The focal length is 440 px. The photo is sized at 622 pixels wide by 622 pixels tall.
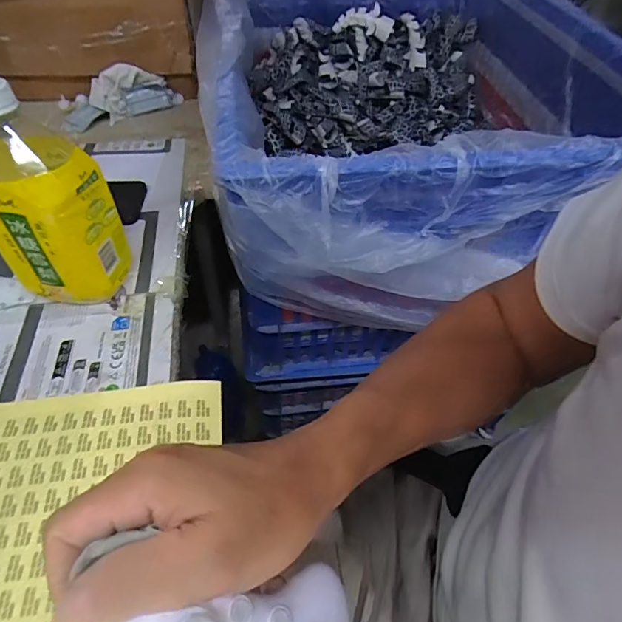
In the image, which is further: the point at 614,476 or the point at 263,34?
the point at 263,34

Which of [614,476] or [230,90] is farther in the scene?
[230,90]

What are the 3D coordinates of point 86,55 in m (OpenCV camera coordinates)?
(-0.343, -0.392, 0.635)

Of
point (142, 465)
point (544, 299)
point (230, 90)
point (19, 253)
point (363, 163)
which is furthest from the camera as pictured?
point (230, 90)

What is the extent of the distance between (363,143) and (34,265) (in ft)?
2.659

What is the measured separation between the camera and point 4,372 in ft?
1.259

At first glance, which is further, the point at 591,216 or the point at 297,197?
the point at 297,197

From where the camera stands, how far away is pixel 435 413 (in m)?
0.297

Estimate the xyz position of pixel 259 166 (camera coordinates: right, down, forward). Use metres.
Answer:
(-0.051, -0.143, 0.421)

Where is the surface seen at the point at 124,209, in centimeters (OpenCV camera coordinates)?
(-22.4, -12.2, 51.1)

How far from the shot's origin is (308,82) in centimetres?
94.7

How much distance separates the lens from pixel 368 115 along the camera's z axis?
0.952m

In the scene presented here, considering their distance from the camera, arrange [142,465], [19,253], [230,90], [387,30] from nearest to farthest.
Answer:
[142,465] → [19,253] → [230,90] → [387,30]

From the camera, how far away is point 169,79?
679 mm

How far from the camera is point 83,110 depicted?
0.662 metres

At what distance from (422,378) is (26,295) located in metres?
0.390

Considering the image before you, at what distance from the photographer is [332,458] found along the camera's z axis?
0.235 m

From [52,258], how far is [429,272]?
414 millimetres

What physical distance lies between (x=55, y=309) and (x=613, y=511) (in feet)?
1.498

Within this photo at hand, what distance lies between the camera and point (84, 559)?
18.9 cm

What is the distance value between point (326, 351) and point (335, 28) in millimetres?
691

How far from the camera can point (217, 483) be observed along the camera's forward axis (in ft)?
0.653

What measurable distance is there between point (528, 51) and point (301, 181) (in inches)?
29.85
